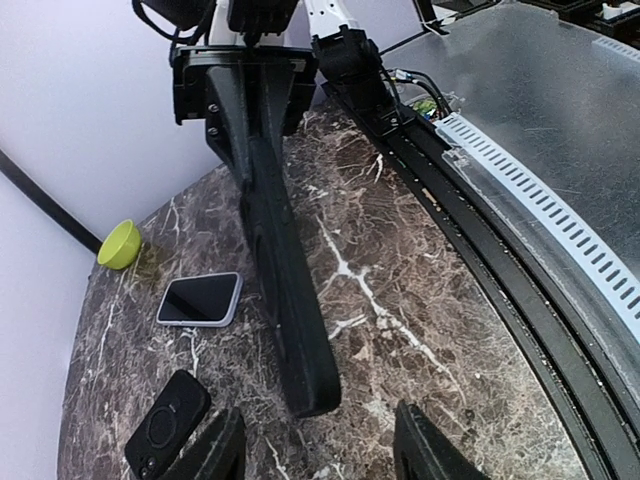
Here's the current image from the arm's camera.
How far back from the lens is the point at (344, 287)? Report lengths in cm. 36.0 cm
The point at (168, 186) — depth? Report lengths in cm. 78.9 cm
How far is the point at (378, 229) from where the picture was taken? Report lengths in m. 0.385 m
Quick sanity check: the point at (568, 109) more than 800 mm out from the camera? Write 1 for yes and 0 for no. 0
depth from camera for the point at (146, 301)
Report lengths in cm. 53.0 cm
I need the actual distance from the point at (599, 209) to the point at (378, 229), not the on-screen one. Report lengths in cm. 24.6 cm
